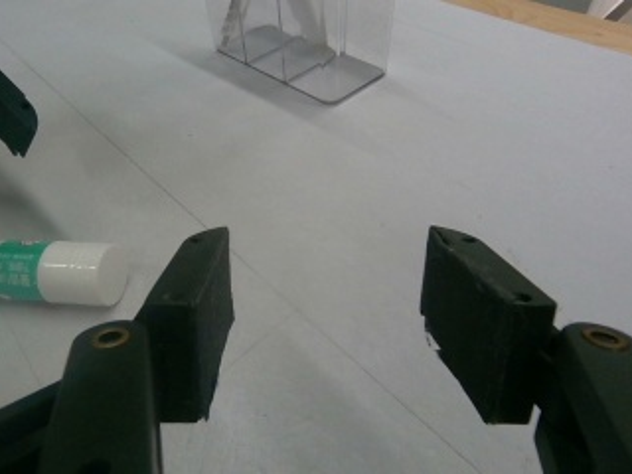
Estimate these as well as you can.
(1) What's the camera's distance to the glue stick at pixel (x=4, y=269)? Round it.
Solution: 16 cm
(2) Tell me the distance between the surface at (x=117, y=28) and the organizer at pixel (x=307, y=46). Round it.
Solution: 21 cm
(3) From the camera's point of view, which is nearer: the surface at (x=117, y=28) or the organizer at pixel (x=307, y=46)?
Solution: the organizer at pixel (x=307, y=46)
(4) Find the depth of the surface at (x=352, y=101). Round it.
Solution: 27 cm
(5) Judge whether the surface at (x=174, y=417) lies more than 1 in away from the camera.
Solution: yep
